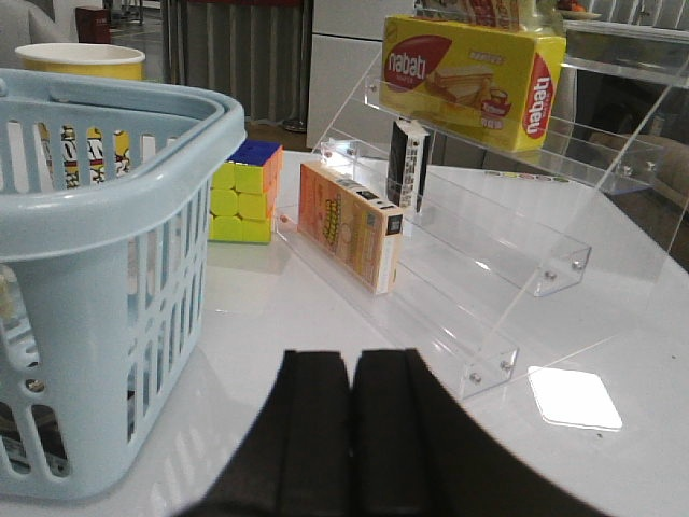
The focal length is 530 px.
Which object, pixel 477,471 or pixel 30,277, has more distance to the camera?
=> pixel 30,277
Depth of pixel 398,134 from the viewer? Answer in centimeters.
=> 48.1
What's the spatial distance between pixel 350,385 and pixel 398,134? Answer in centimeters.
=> 40.2
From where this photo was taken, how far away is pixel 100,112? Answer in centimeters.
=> 36.8
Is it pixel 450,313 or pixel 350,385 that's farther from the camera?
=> pixel 450,313
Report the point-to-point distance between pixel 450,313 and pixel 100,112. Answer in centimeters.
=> 32.7
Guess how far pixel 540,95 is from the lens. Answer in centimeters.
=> 42.8
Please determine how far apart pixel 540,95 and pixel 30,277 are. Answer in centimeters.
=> 38.2
